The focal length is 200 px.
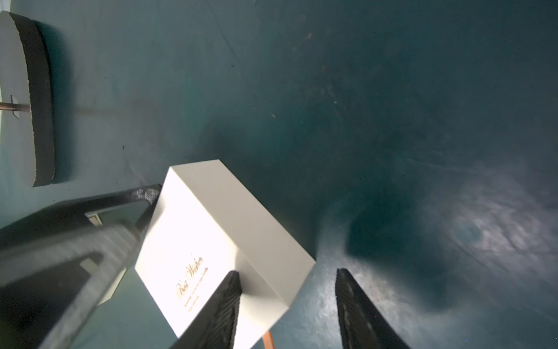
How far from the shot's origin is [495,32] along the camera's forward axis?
0.242 ft

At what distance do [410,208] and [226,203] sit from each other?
0.318 feet

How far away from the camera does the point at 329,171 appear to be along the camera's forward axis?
0.110 metres

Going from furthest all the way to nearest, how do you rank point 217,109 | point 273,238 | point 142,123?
1. point 142,123
2. point 217,109
3. point 273,238

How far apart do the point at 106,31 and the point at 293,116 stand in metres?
0.228

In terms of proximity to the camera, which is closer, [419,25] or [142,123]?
[419,25]

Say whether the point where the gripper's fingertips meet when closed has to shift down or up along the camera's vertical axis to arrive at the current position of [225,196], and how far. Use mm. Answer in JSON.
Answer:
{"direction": "up", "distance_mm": 36}

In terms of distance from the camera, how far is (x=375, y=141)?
97mm

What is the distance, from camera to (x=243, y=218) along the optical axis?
0.372 ft

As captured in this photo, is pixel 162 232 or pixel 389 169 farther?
pixel 162 232

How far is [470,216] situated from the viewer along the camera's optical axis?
84 millimetres

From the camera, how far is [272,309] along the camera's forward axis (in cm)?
9.0

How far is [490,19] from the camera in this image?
0.074 meters

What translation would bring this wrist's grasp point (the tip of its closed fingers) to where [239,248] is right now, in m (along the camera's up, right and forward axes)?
(0.016, -0.021, 0.000)

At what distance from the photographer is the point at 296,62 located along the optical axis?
0.111 m

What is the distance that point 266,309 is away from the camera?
3.60 inches

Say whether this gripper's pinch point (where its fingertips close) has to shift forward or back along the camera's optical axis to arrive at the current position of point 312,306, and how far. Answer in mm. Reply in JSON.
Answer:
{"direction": "forward", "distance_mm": 31}

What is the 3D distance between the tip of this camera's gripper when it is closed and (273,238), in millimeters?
25

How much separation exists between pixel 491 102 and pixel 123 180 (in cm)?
29.9

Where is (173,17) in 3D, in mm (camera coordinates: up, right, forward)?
(112, -85, 152)

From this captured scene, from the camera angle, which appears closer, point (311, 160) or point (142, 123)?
point (311, 160)

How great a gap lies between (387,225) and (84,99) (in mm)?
347

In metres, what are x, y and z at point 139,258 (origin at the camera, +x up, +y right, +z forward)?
(-0.056, -0.098, 0.134)

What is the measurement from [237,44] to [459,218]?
5.93 inches

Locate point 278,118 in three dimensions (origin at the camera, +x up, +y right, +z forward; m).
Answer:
(0.030, -0.002, 0.121)

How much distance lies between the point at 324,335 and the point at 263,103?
0.470ft

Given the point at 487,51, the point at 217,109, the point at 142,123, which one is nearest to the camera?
the point at 487,51
